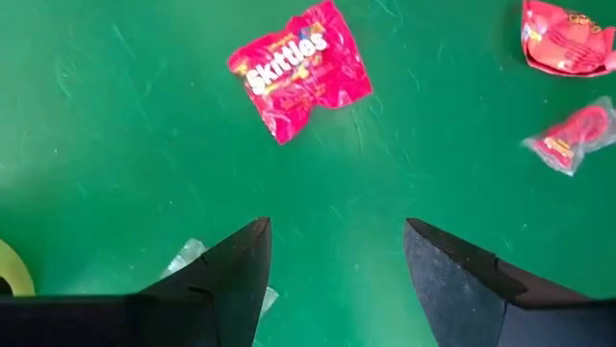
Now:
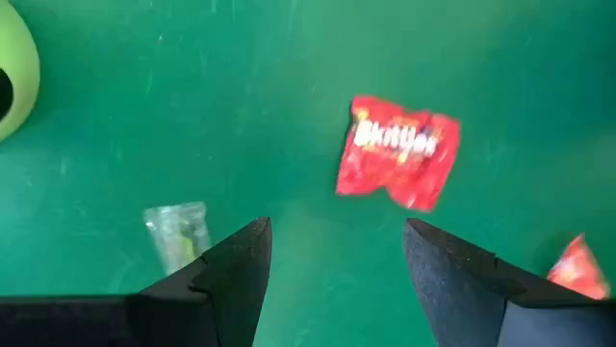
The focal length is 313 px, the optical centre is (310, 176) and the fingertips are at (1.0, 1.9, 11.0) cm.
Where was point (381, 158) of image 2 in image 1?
[287, 88]
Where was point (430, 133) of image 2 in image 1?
[309, 32]
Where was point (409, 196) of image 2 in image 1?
[338, 93]
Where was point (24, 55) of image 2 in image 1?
out of view
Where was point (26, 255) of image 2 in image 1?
out of view
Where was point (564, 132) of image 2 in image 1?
out of view
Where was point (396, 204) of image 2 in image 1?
[336, 111]
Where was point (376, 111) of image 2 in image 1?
[250, 55]
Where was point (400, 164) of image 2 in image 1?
[306, 78]
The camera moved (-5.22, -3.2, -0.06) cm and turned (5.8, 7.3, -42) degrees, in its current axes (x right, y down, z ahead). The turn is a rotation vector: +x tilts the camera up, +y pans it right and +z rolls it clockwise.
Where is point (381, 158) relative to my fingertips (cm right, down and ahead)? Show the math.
Match in image 1: (287, 88)
Lens distortion: small
With the camera's turn undone = (287, 88) rotated by (-5.8, -7.3, 42) degrees = (304, 112)
Disparity in x = 304 − 381 = -77 px
Pixels from centre = 304 − 310 = -6 px
Depth = (focal length × move right − pixels from centre × move ahead) / disparity = (313 × (-5.22) − (-6) × (-0.06)) / (-77) = (-1633.86 − 0.36) / (-77) = -1634.22 / (-77) = 21.2 cm
Right of the camera = (x − centre x) × depth / focal length = (381 − 310) × 21.2 / 313 = 4.8 cm
Down from the camera = (y − centre y) × depth / focal length = (158 − 176) × 21.2 / 313 = -1.2 cm
Offset = (right, down, depth) − fingertips = (4.8, -1.2, 21.2) − (1.0, 1.9, 11.0) = (3.8, -3.1, 10.2) cm
Between the fingers? no
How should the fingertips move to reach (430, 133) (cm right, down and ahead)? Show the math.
Match in image 1: (309, 32)
Lens distortion: small
With the camera's turn undone = (309, 32) rotated by (-5.8, -7.3, 42) degrees = (355, 88)
Disparity in x = 355 − 430 = -75 px
Pixels from centre = 355 − 310 = 45 px
Depth = (focal length × move right − pixels from centre × move ahead) / disparity = (313 × (-5.22) − 45 × (-0.06)) / (-75) = (-1633.86 − (-2.7)) / (-75) = -1631.16 / (-75) = 21.7 cm
Right of the camera = (x − centre x) × depth / focal length = (430 − 310) × 21.7 / 313 = 8.3 cm
Down from the camera = (y − centre y) × depth / focal length = (133 − 176) × 21.7 / 313 = -3.0 cm
Offset = (right, down, depth) − fingertips = (8.3, -3.0, 21.7) − (1.0, 1.9, 11.0) = (7.3, -4.9, 10.7) cm
Between the fingers? no
